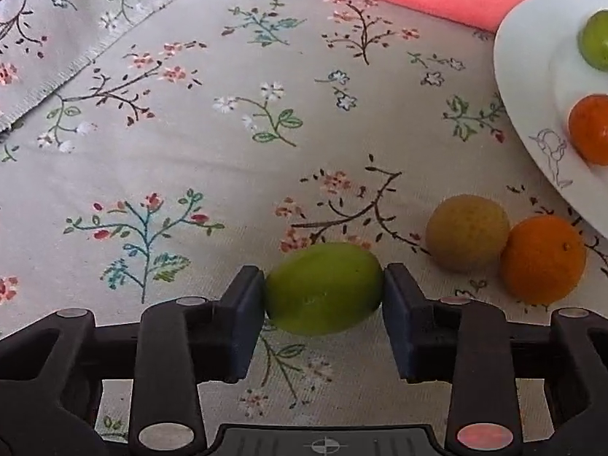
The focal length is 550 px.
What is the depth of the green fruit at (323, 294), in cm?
14.7
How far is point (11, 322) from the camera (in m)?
0.158
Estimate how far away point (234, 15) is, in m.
0.276
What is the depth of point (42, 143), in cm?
20.9
